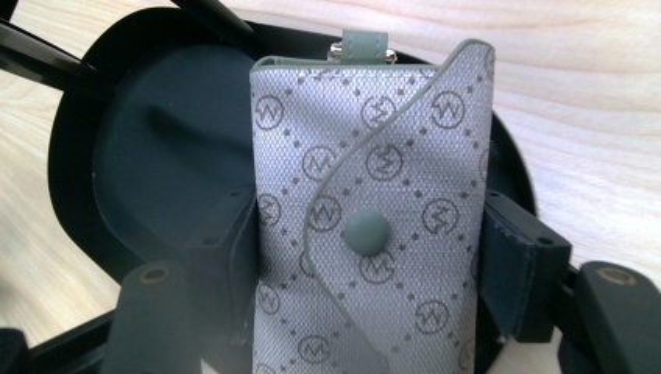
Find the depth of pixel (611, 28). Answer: It's 13 cm away.
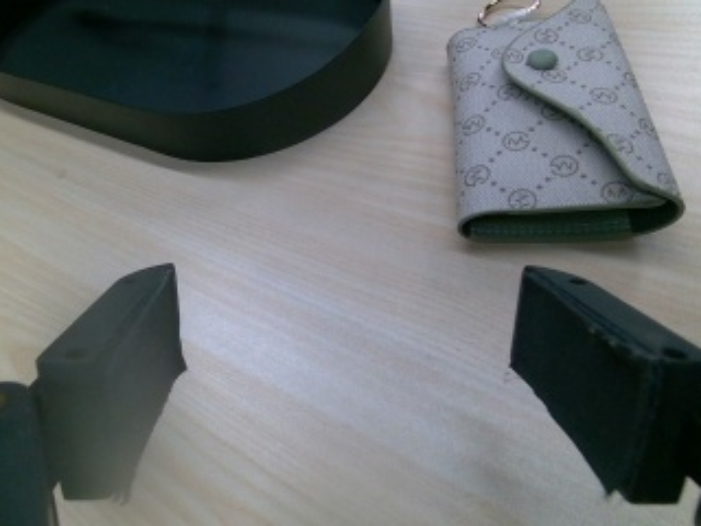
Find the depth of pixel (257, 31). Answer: It's 27 cm away.
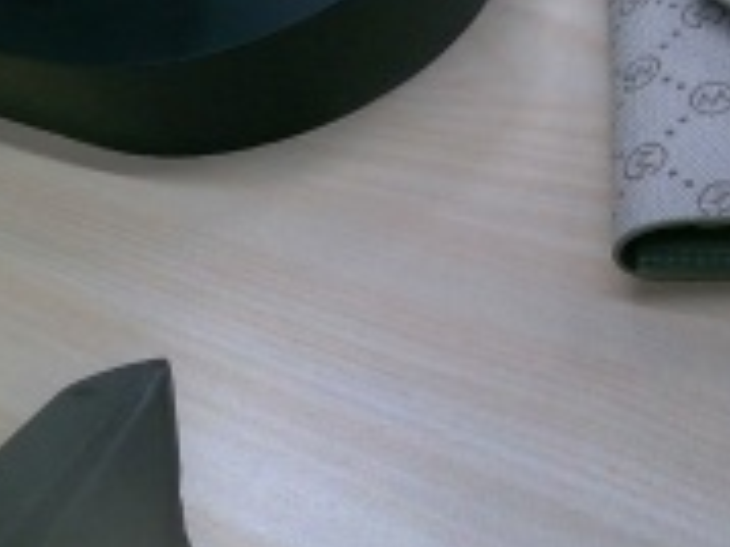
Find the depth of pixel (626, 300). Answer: It's 17 cm away.
